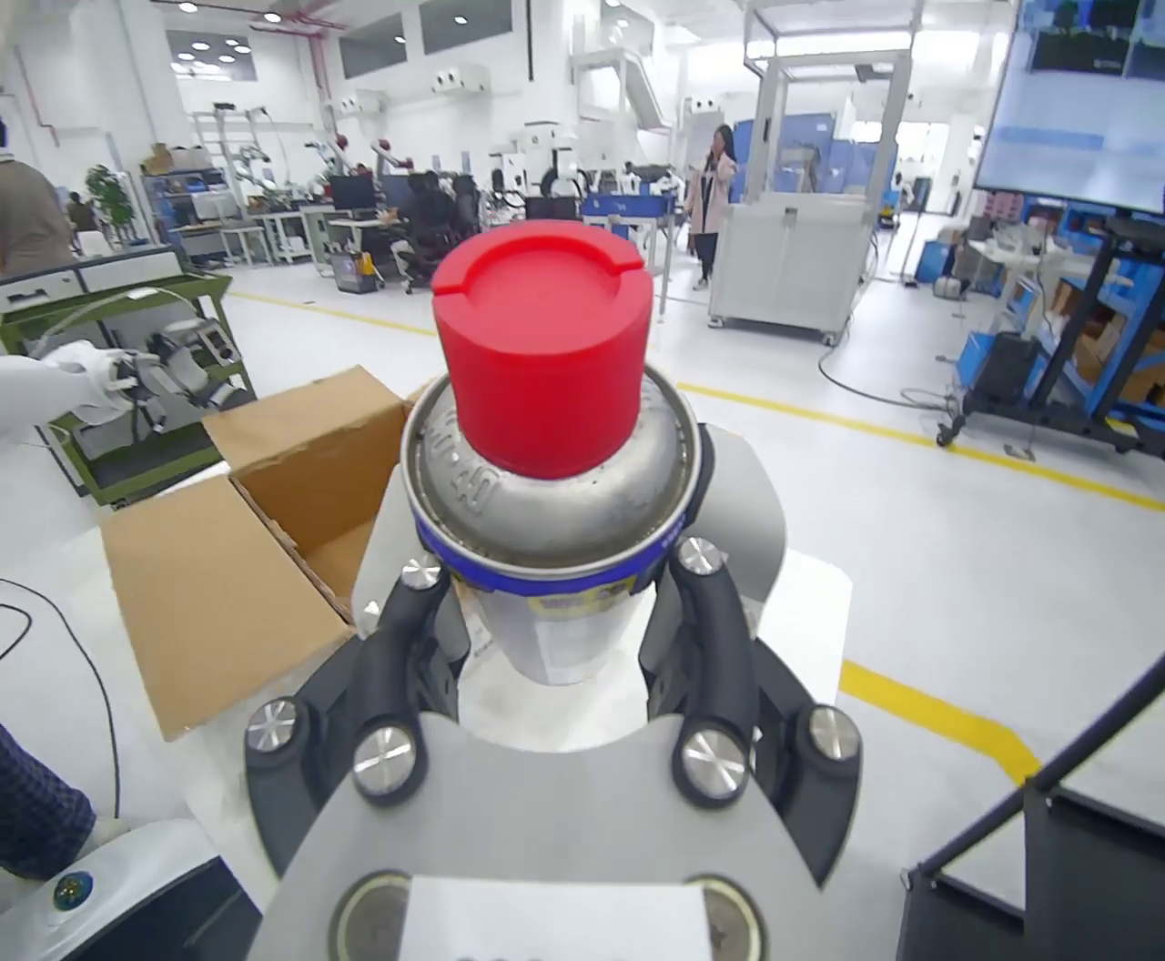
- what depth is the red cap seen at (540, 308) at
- 6.7 centimeters
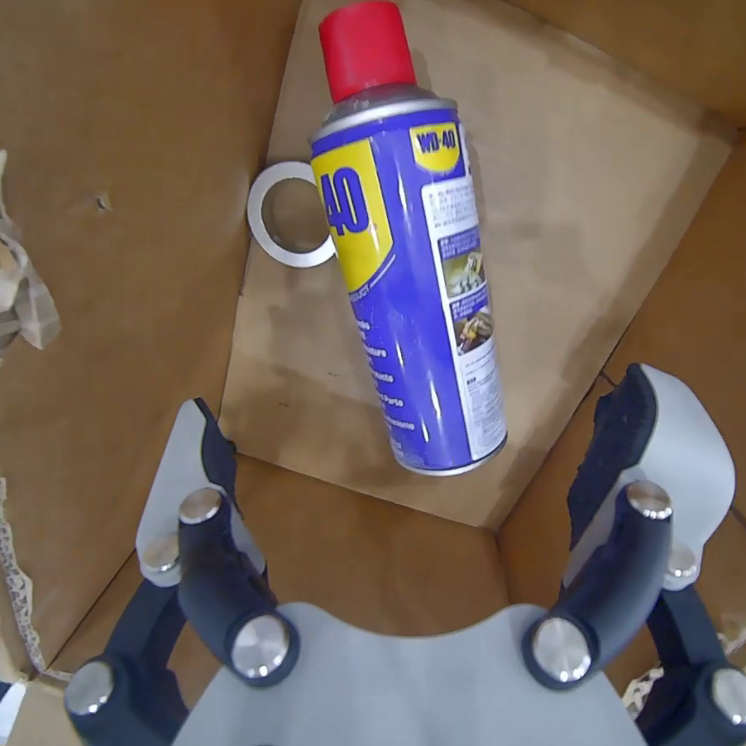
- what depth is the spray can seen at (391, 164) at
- 13.9 centimeters
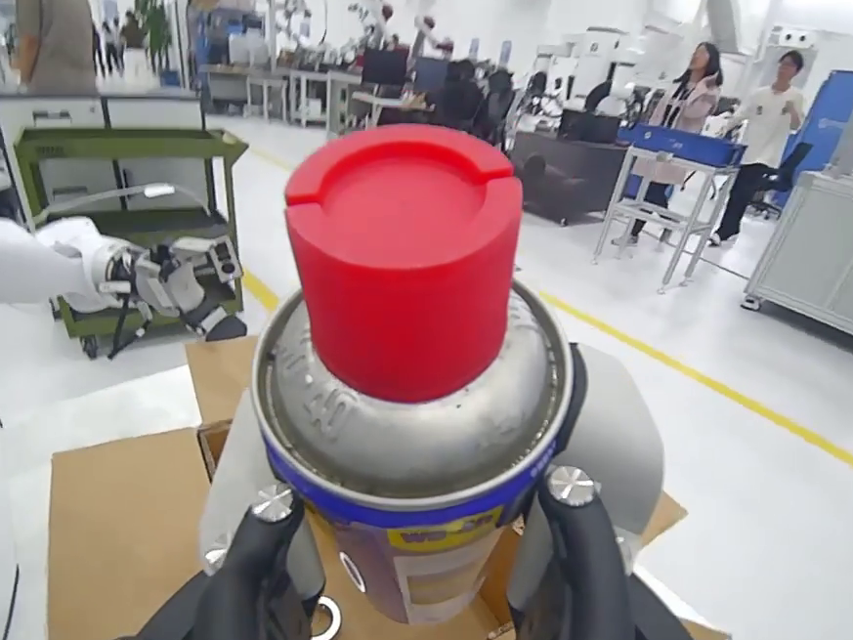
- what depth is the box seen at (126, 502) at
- 38.2 centimeters
